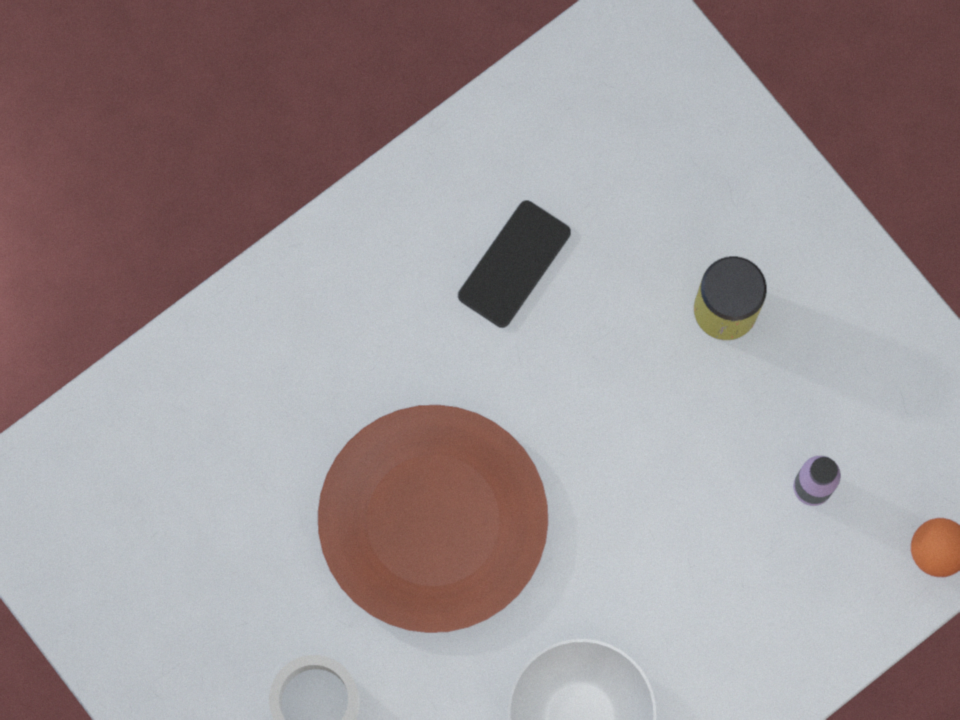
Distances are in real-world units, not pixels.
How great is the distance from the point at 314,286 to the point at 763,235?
51.9cm

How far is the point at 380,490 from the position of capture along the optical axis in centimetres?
336.5

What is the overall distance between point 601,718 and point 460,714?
15.6 centimetres

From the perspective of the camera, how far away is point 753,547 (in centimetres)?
335.8

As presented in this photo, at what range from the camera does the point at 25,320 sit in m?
4.287

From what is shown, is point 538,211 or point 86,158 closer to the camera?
point 538,211

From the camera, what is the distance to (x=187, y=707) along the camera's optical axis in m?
3.316

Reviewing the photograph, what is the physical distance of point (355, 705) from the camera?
327.0 cm

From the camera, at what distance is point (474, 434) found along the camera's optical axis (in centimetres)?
336.8

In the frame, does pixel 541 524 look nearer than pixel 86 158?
Yes

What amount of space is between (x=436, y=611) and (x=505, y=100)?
0.603 meters

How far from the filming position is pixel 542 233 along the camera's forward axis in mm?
3424

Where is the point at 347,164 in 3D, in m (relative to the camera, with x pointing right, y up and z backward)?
(-0.192, 0.284, -4.339)

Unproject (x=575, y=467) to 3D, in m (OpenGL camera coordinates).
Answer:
(0.108, -0.121, -3.376)

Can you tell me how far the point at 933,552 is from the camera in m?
3.295

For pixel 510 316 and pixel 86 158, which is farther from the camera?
pixel 86 158

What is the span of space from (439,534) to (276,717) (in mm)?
278
